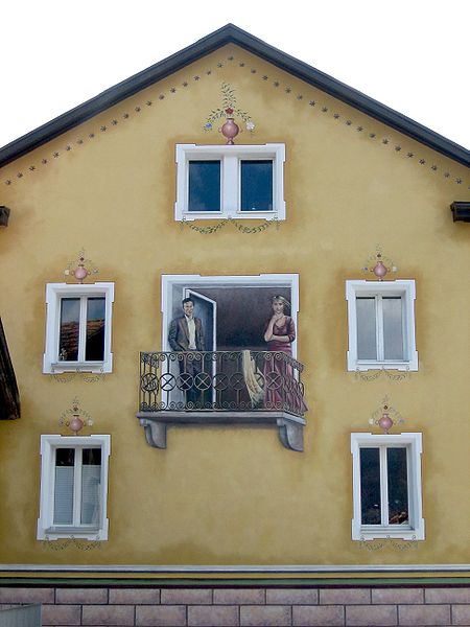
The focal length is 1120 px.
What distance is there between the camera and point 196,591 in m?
19.0

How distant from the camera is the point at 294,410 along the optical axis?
63.4 ft

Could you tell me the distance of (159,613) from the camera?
1897 centimetres

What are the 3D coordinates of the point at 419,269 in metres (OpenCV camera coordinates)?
(3.30, -0.79, 20.00)

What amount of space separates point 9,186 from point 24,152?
70 centimetres

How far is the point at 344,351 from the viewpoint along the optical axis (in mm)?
19750

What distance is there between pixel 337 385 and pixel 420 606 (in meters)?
3.99

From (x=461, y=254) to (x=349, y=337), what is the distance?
2511 millimetres

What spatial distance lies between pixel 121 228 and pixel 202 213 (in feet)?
4.91

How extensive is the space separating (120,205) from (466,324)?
6.61m

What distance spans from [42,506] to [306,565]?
15.4 ft

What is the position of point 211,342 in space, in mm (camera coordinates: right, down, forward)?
(-421, 515, 20047)

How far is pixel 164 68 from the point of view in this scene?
68.4 feet

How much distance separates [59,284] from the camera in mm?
20297

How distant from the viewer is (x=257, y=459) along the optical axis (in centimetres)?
1947

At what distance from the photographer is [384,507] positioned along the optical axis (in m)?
19.3

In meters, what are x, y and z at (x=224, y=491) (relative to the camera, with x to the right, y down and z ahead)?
(-0.19, 3.09, 19.39)

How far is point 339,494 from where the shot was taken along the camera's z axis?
19.3 m
